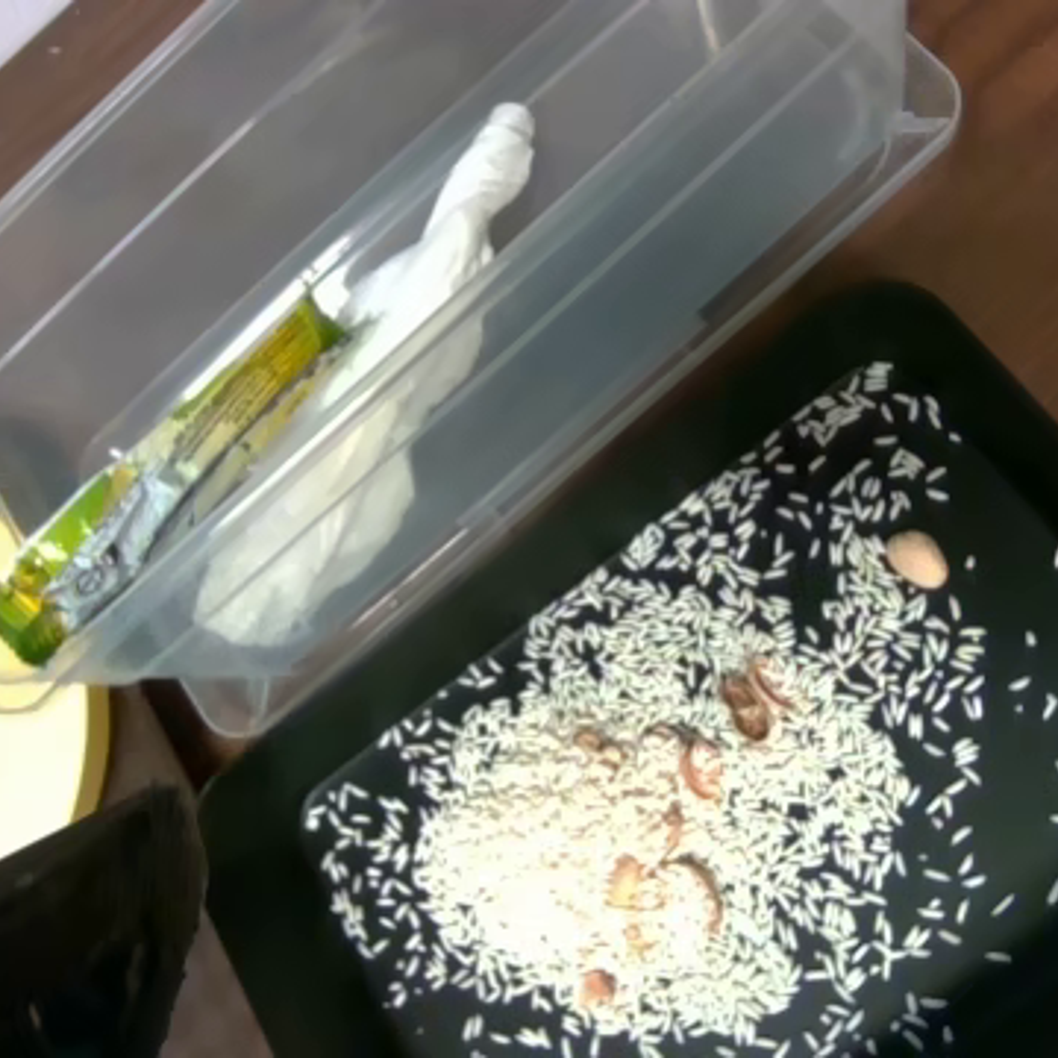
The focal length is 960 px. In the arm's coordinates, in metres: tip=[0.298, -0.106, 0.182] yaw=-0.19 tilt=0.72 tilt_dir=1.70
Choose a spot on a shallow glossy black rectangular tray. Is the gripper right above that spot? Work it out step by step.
Shallow glossy black rectangular tray: pixel (1056, 1003)
Where the gripper would land: (839, 803)
Offset right in the image ≈ 0.053 m
Offset up in the image ≈ -0.049 m
Image right, in the arm's axes = (cos(yaw), sin(yaw)) = (cos(-0.19), sin(-0.19)) = (0.982, -0.189)
Image up, in the arm's axes = (-sin(yaw), cos(yaw)) = (0.189, 0.982)
Move = offset right × image right + offset up × image up = 0.053 × (0.982, -0.189) + (-0.049) × (0.189, 0.982) = (0.043, -0.058) m
Target = tip + move = (0.298, -0.106) + (0.043, -0.058) = (0.341, -0.164) m
Distance to move = √(0.043² + (-0.058)²) = 0.072 m
Lined up (within 0.02 m)? 0.072 ≥ 0.02, so no
